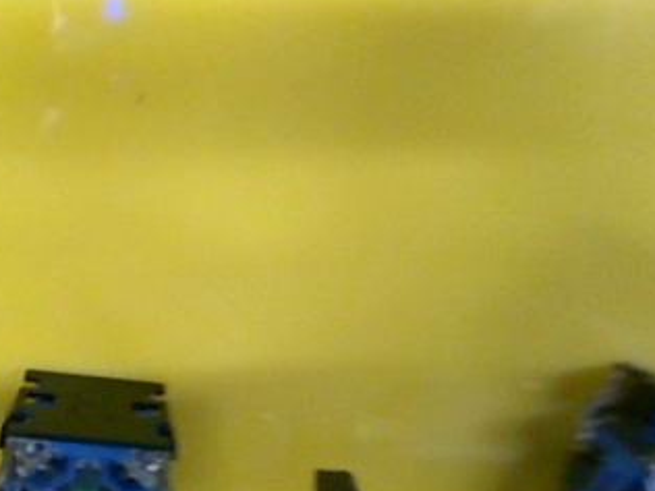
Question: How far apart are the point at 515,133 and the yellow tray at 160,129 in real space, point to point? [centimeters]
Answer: 7.9

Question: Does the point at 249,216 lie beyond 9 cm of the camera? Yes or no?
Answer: Yes

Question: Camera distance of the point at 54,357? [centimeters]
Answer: 18.0

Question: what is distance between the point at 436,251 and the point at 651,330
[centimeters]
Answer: 6.1

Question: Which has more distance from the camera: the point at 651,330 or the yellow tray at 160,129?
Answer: point at 651,330

